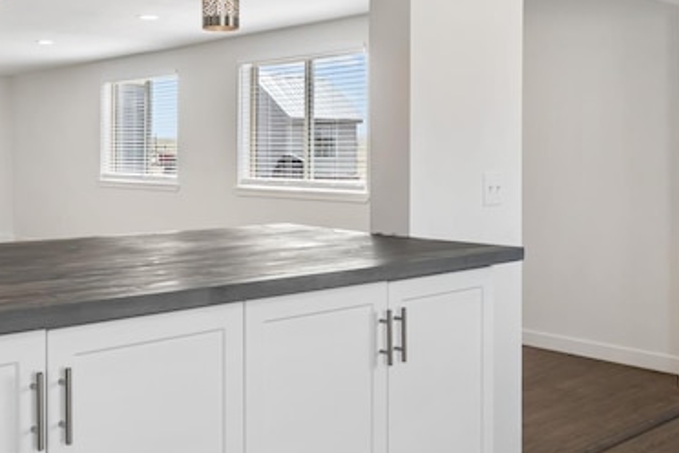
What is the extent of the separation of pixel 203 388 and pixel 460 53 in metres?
1.65

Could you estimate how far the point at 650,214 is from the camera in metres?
4.95

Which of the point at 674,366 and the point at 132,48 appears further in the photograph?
the point at 132,48

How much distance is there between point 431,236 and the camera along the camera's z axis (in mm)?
2760

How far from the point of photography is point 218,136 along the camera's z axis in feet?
23.6

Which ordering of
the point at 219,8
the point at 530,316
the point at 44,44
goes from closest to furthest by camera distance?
the point at 219,8, the point at 530,316, the point at 44,44

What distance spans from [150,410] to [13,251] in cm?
79

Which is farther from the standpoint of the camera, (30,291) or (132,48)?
(132,48)

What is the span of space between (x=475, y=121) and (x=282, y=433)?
1.50 m

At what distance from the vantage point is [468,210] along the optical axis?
9.53 ft

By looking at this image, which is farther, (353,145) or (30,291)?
(353,145)

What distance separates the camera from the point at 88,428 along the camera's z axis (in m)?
1.43

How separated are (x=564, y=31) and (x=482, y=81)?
2542mm

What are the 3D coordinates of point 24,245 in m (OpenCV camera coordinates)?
(-0.87, 0.05, 2.22)

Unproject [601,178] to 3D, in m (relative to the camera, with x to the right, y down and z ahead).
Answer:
(1.55, -0.29, 5.14)

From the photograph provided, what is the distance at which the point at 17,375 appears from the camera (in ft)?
4.39

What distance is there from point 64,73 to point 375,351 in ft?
26.8

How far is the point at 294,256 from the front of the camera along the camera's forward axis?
6.84 ft

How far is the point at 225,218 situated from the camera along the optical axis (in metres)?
7.17

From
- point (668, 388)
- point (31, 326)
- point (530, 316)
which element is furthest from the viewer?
point (530, 316)

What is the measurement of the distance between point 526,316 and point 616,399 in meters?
1.30

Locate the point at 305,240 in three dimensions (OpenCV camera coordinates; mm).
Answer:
(-103, 41, 2477)

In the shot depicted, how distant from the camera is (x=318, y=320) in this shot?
184 cm
